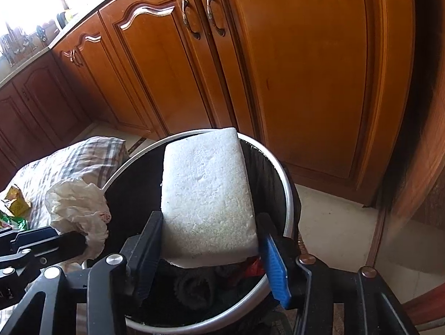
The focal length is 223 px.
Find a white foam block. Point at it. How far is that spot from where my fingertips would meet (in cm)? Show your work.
Where the fingertips would meet: at (208, 220), depth ≈ 12.9 cm
White foam block: at (206, 197), depth ≈ 11.4 cm
Forward = object depth − fingertip depth = 11.4 − 12.9 = -1.5 cm
Right of the fingertips ≈ -0.1 cm
Down from the fingertips ≈ -1.7 cm
Straight-line distance = √(forward² + right² + down²) = √((-1.5)² + (-0.1)² + (-1.7)²) = 2.3 cm
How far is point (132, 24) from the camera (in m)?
0.583
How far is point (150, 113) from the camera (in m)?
0.921
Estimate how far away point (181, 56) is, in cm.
58.4
